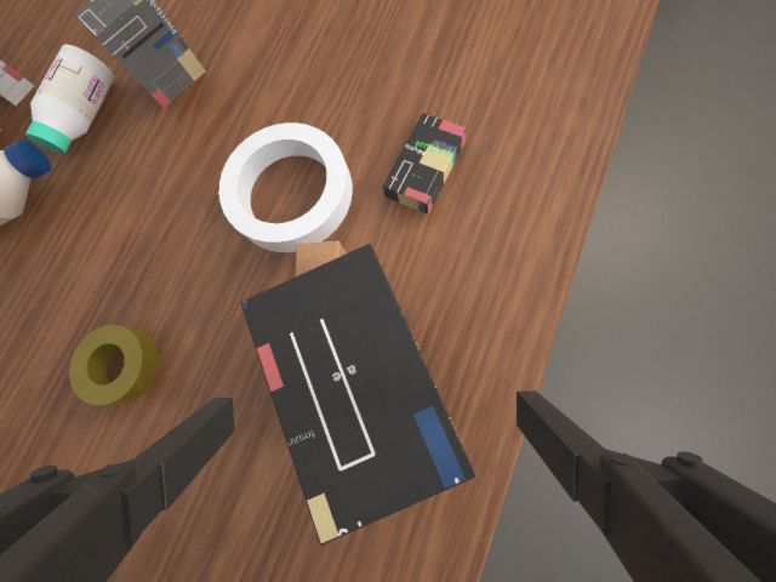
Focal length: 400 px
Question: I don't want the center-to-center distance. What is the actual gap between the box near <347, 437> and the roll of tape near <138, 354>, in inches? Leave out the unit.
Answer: 5.6

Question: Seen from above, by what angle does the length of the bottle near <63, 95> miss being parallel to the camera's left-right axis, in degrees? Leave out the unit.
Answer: 73

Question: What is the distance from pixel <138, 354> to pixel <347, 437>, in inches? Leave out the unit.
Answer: 9.3

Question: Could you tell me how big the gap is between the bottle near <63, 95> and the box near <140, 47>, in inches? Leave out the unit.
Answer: 1.0

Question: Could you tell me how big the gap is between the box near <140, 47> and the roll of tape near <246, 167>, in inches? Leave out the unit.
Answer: 4.4

